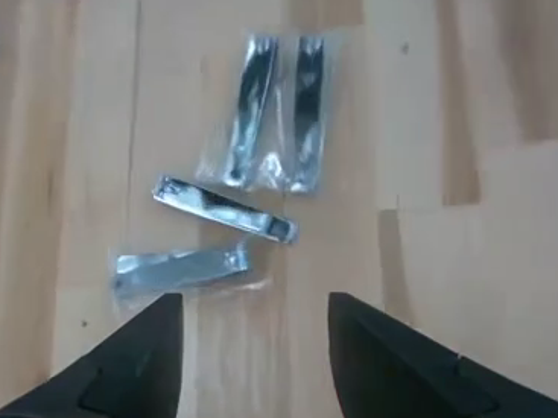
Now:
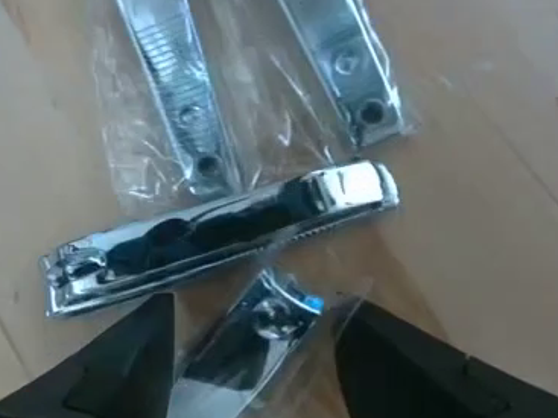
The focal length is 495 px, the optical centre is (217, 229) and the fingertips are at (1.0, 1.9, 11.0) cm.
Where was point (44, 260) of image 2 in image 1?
[160, 175]
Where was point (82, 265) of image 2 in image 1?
[171, 190]
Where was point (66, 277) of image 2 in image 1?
[163, 190]
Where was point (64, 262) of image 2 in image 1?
[166, 183]
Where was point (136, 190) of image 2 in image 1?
[203, 172]
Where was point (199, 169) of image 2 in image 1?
[231, 173]
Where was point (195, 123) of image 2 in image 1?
[240, 154]
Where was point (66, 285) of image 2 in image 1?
[161, 192]
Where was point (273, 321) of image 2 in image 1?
[232, 264]
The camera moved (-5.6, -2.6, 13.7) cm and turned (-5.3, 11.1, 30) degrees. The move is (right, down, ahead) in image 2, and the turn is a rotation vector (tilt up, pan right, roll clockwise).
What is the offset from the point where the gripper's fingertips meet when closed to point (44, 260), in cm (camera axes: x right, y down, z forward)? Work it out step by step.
Same point in image 1: (160, 175)
Lens distortion: small
Corrected for the turn = (160, 175) rotated by (5.3, -11.1, -30) degrees = (29, 190)
Shift in y = 190 - 260 = -70 px
Pixels from centre = 190 - 229 = -39 px
Depth = (focal length × move down - pixels from centre × move ahead) / shift = (495 × (-2.6) - (-39) × 13.7) / (-70) = (-1287 - (-534.3)) / (-70) = -752.7 / (-70) = 10.8 cm
Right of the camera = (x - centre x) × depth / focal length = (44 - 217) × 10.8 / 495 = -3.8 cm
Down from the camera = (y - centre y) × depth / focal length = (260 - 229) × 10.8 / 495 = 0.7 cm
Offset = (right, down, depth) - fingertips = (-3.8, 0.7, 10.8) - (1.0, 1.9, 11.0) = (-4.8, -1.2, -0.2) cm
Between the fingers? maybe
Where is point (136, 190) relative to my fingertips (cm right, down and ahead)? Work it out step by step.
Same point in image 1: (203, 172)
Lens distortion: small
Corrected for the turn = (203, 172) rotated by (5.3, -11.1, -30) degrees = (68, 165)
Shift in x = 68 - 136 = -68 px
Pixels from centre = 68 - 217 = -149 px
Depth = (focal length × move right - pixels from centre × move ahead) / shift = (495 × (-5.6) - (-149) × 13.7) / (-68) = (-2772 - (-2041.3)) / (-68) = -730.7 / (-68) = 10.7 cm
Right of the camera = (x - centre x) × depth / focal length = (136 - 217) × 10.7 / 495 = -1.8 cm
Down from the camera = (y - centre y) × depth / focal length = (190 - 229) × 10.7 / 495 = -0.8 cm
Offset = (right, down, depth) - fingertips = (-1.8, -0.8, 10.7) - (1.0, 1.9, 11.0) = (-2.8, -2.7, -0.3) cm
Between the fingers? no
